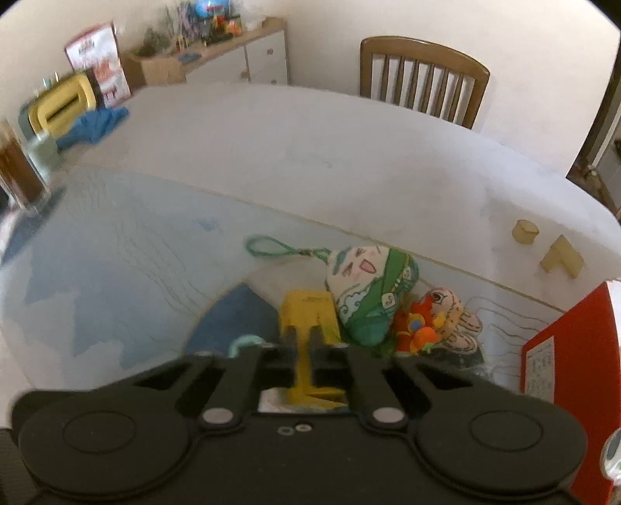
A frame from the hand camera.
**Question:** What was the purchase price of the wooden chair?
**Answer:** The photo cannot show that.

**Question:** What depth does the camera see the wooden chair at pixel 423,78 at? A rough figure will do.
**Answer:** 83 cm

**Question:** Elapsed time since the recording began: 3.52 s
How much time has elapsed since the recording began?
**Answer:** The elapsed time since the recording began is 3.52 s.

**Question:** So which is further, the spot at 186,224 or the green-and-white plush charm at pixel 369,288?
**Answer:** the spot at 186,224

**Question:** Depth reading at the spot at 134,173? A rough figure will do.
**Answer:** 35 cm

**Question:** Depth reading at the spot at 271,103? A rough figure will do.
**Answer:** 43 cm

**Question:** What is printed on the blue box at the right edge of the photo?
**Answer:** The box at the right edge is red rather than blue, and it bears a pale label whose text is not legible.

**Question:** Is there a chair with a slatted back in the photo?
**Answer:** Yes, there is.

